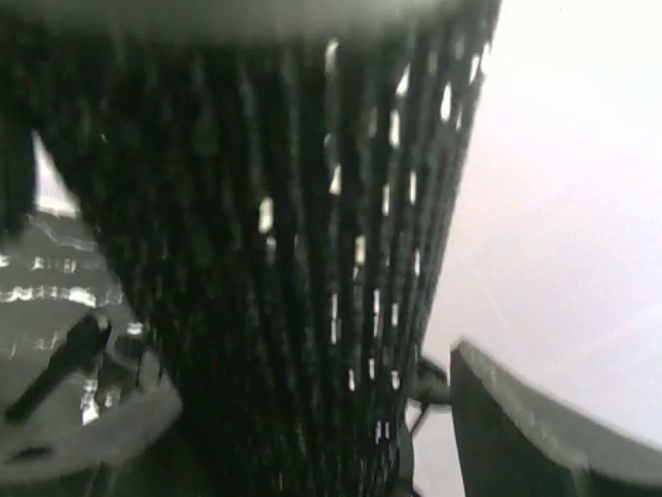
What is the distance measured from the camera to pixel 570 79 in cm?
69.3

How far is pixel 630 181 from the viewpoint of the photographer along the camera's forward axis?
2.057 ft

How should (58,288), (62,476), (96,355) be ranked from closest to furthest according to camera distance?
(62,476) < (96,355) < (58,288)

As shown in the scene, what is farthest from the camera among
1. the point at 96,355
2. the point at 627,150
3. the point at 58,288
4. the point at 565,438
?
the point at 627,150

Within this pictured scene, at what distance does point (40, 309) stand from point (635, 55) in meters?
0.707

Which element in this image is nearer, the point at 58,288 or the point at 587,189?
the point at 58,288

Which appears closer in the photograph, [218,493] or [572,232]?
[218,493]

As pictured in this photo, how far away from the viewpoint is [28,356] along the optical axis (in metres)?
0.503

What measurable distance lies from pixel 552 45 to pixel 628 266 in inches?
11.99

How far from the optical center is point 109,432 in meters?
0.082

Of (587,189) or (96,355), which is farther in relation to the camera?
(587,189)

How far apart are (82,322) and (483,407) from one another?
322mm

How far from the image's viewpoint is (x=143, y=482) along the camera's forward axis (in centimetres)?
7.7

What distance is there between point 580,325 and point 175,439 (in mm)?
635

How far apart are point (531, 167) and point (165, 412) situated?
0.697 m

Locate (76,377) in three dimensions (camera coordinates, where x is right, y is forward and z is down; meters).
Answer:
(-0.239, 0.522, 0.122)

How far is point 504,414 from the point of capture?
92mm

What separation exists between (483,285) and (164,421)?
68.0 cm

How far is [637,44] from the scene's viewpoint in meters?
0.643

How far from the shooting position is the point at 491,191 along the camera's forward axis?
0.743 meters

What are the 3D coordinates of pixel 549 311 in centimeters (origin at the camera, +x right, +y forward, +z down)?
(26.7, 66.3, 7.7)

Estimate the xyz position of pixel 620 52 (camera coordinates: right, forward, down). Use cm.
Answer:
(34.7, 65.5, -23.4)

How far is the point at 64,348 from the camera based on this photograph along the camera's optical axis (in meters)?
0.379
